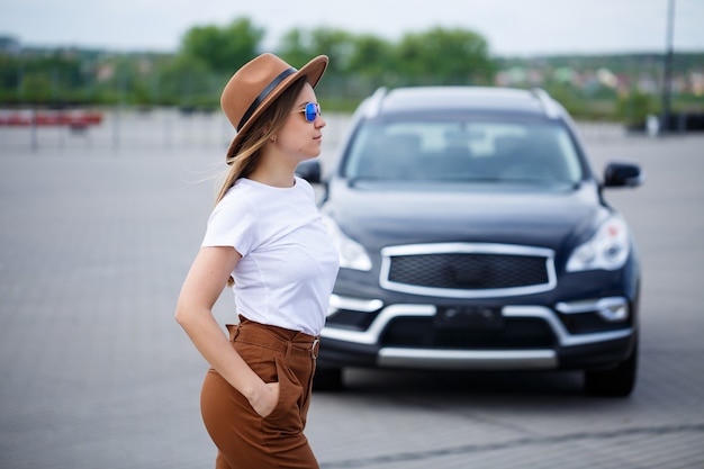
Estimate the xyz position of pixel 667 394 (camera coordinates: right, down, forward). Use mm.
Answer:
(1811, 917, 6375)

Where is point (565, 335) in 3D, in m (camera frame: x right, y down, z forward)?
(1.10, 0.52, 5.71)

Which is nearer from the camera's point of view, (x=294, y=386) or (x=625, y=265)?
(x=294, y=386)

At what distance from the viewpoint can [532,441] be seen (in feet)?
17.7

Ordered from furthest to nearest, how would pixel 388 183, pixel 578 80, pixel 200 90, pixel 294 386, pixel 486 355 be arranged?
pixel 578 80 > pixel 200 90 > pixel 388 183 > pixel 486 355 > pixel 294 386

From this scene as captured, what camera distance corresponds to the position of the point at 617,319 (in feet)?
19.2

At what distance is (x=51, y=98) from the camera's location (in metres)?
56.2

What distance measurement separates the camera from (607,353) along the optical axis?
5789 mm

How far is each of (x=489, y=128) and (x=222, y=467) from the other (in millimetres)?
4932

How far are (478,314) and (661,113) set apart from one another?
176 feet

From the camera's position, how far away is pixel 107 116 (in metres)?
59.8

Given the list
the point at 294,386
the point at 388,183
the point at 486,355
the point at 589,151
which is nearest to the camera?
the point at 294,386

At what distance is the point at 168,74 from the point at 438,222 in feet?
166

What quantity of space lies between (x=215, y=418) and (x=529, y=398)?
150 inches

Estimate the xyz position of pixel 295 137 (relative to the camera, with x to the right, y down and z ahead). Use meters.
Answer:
(-0.14, -0.24, 2.73)

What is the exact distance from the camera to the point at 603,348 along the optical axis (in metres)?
5.77

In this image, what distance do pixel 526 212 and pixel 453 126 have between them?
54.8 inches

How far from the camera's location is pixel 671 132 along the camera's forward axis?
52625 mm

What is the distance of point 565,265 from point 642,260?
247 inches

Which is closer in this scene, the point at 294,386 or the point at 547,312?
the point at 294,386

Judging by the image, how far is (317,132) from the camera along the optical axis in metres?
2.75

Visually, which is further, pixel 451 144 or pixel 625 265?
pixel 451 144

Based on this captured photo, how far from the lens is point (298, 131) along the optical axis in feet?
8.96
